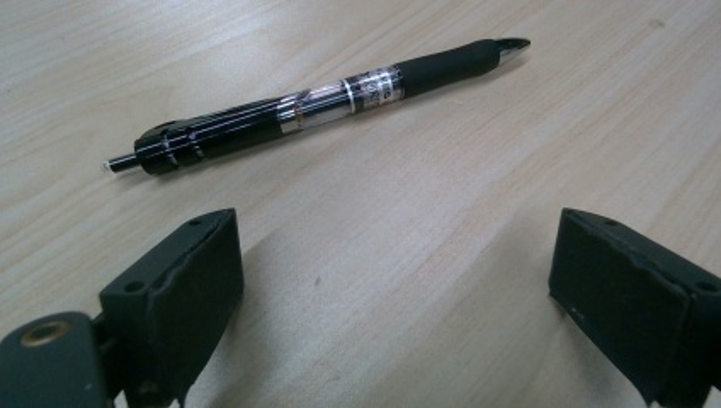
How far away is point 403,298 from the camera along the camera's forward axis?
0.101 m

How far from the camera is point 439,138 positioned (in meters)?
0.127

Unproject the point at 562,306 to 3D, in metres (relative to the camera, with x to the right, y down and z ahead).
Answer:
(0.056, 0.028, 0.100)

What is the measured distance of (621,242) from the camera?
0.230ft

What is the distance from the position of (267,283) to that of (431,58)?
9.4 cm

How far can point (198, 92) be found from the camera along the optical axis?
0.137 m

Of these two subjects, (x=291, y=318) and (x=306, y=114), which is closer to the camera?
(x=291, y=318)

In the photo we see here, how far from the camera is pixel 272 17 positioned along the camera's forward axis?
0.513ft

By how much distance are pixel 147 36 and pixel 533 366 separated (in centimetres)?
18.2

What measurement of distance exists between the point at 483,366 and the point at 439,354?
0.011 metres

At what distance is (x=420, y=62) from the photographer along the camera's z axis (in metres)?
0.131

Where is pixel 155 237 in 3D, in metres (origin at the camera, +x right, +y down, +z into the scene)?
(-0.061, 0.010, 0.110)

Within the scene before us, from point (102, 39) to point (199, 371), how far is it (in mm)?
148

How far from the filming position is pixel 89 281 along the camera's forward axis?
10.4cm

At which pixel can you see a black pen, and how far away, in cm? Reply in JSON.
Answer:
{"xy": [315, 97], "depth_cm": 12.3}

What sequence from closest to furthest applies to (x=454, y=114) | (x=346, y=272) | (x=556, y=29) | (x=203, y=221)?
(x=203, y=221) < (x=346, y=272) < (x=454, y=114) < (x=556, y=29)

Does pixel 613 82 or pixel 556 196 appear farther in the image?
pixel 613 82

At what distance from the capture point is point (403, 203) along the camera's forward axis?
0.115m
